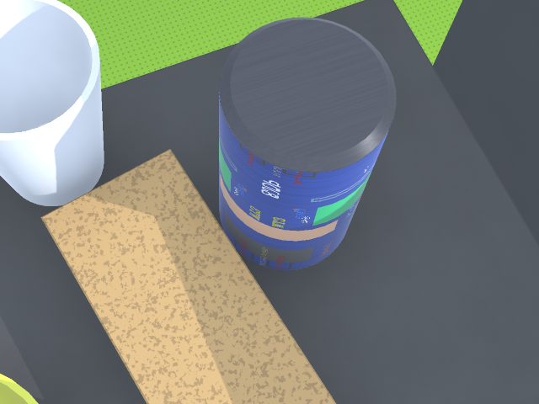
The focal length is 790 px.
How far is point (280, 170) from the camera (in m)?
0.283
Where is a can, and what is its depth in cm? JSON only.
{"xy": [299, 138], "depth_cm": 28.1}
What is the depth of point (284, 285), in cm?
38.6
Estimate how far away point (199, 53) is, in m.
1.349
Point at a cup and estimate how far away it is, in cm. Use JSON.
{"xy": [41, 93], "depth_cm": 38.8}
